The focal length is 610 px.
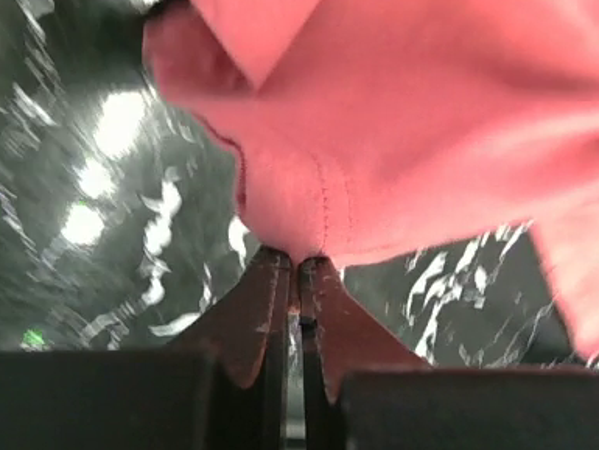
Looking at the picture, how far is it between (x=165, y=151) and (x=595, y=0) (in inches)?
6.41

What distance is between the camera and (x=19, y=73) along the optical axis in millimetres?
192

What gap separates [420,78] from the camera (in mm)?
183

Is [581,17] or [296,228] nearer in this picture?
[296,228]

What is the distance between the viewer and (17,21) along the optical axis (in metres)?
0.18

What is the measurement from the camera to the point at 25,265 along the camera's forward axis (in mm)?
224

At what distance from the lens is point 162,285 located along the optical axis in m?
0.25

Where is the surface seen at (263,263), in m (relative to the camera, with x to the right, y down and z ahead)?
(-0.007, 0.008, 0.126)

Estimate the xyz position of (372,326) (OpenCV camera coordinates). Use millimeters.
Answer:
(11, 15, 94)

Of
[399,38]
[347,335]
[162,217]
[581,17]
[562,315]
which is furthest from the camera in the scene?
[562,315]

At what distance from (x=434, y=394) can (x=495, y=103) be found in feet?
0.58

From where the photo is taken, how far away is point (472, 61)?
7.56 inches

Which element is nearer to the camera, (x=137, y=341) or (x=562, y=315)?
(x=137, y=341)

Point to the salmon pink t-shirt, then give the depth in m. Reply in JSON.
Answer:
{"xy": [490, 21], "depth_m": 0.189}

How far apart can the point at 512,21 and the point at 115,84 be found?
13.4 centimetres

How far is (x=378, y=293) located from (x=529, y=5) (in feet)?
0.51

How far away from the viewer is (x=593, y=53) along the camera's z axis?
0.22 meters

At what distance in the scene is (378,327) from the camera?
0.10 m
